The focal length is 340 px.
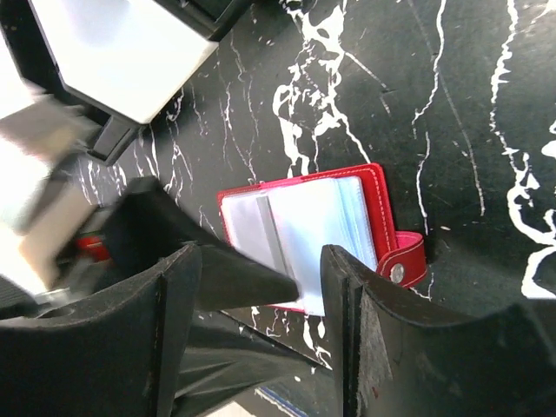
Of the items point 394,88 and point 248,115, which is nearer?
point 394,88

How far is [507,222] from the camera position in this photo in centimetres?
15.5

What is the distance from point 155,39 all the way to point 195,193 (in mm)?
147

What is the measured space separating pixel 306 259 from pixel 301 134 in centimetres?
8.6

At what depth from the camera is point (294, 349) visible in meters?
0.30

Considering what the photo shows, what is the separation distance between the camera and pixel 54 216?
15.3cm

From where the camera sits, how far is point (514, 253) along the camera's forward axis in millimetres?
157

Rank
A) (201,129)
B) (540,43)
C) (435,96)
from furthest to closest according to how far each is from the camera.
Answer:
(201,129)
(435,96)
(540,43)

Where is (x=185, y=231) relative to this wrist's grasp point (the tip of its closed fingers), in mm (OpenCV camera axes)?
(-47, -5, 52)

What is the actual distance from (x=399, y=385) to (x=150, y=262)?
6.60 inches

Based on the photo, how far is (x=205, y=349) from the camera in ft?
0.54

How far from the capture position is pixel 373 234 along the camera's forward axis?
0.654 feet

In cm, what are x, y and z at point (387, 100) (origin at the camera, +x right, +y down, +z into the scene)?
(5.7, -5.8, 17.7)

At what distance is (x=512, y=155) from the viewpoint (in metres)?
0.15

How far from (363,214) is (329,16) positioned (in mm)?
110

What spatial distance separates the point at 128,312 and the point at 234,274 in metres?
0.14

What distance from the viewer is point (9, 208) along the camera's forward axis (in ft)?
0.43

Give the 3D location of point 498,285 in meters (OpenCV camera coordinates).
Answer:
(0.108, 0.036, 0.166)

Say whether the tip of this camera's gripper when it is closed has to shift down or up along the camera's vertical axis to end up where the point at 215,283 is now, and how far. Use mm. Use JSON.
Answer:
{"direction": "down", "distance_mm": 30}

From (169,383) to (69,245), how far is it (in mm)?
92

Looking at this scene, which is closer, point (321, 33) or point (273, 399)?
point (321, 33)

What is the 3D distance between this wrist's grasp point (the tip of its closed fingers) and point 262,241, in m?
0.12

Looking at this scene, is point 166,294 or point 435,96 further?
point 435,96

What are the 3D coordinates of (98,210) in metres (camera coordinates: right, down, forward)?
(-0.096, -0.001, 0.181)

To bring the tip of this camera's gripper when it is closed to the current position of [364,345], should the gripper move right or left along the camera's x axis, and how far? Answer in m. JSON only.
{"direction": "right", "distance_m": 0.029}

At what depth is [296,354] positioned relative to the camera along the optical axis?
0.977ft

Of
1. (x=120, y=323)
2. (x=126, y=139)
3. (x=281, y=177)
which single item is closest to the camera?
(x=120, y=323)
